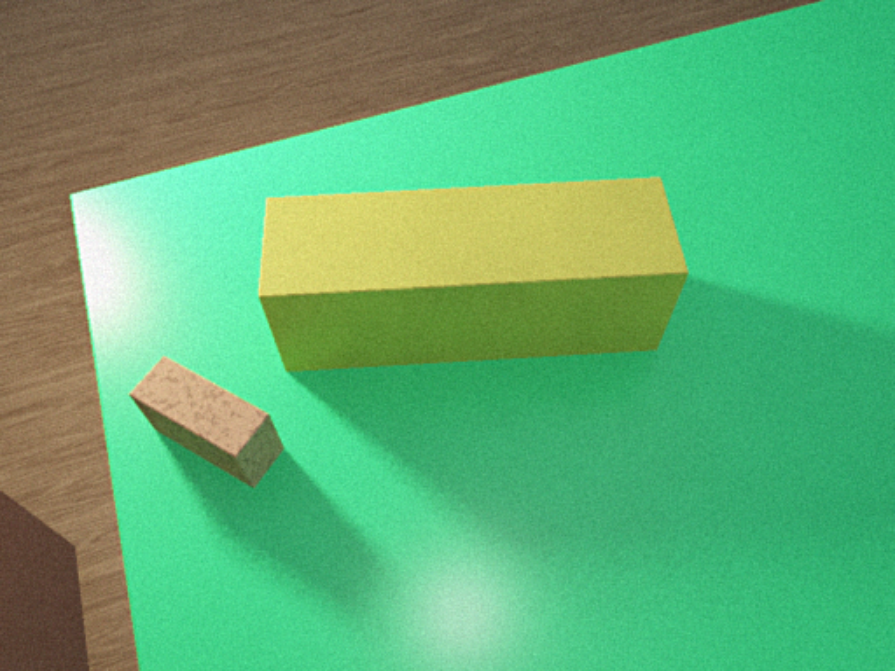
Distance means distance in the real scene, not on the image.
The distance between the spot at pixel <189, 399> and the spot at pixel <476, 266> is 18.8 cm.
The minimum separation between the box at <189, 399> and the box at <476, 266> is 4.6 cm.
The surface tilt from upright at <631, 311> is 0°.
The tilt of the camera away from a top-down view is 33°.
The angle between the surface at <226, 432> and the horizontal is 0°.
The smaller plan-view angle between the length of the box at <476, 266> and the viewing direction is 87°.
